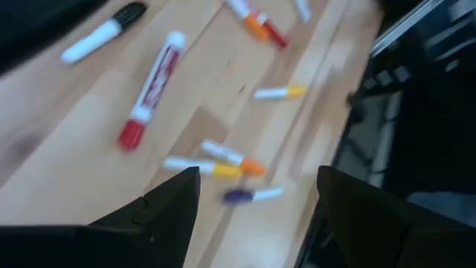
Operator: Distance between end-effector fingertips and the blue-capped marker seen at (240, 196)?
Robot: about 6.7 inches
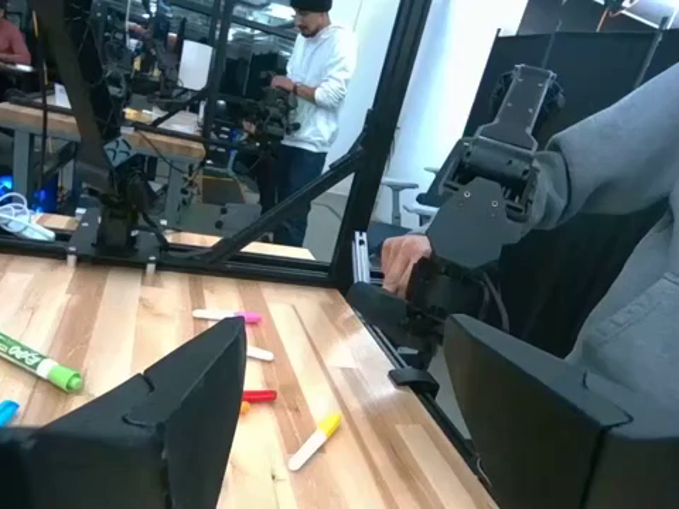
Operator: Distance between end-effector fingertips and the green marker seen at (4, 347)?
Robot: about 17.1 inches
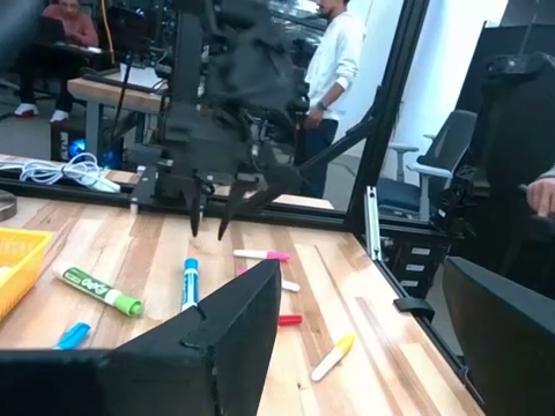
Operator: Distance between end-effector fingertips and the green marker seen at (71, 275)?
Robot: about 17.4 inches
